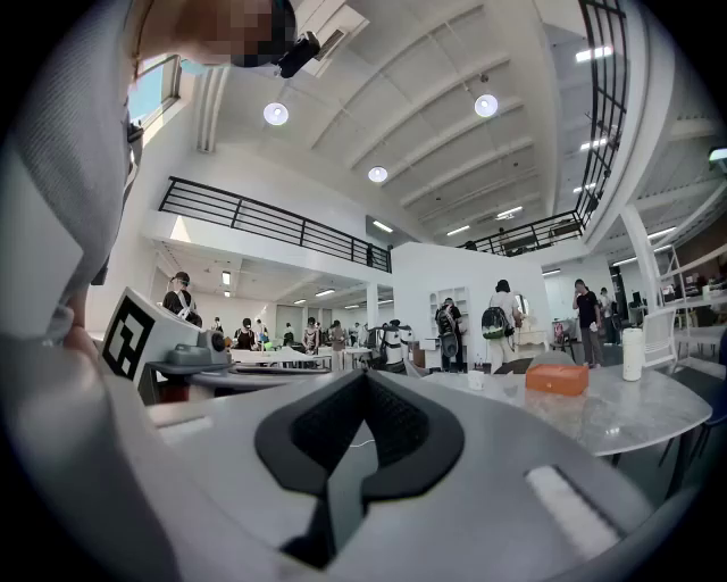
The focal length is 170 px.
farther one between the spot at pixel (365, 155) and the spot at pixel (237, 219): the spot at pixel (365, 155)
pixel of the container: (476, 379)
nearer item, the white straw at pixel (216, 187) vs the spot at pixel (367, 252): not in the image
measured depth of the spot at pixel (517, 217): 595 cm
